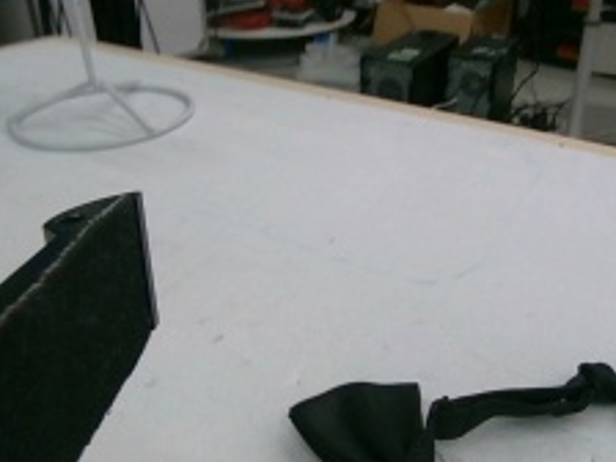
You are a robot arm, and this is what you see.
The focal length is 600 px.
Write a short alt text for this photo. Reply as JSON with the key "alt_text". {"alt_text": "A white tabletop with a piece of black fabric in front, a round wire stand base behind, and a cluttered room in the background"}
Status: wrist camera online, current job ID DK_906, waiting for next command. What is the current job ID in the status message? DK_906
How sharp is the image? Soft and slightly blurry
From this vantage point, how far off is pixel column 339, row 9? Use centimeters. That's 314.2 centimetres.
At what distance from the camera does pixel column 226, row 394 appear? Use centimeters. It's roughly 23.2 centimetres from the lens.
Between pixel column 298, row 240 and pixel column 587, row 125, which is further from where the shot was taken? Pixel column 587, row 125 is deeper.
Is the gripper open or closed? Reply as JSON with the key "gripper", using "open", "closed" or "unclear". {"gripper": "unclear"}
Quick one: the knot at pixel column 369, row 435 nearer the lens than pixel column 336, row 72? yes
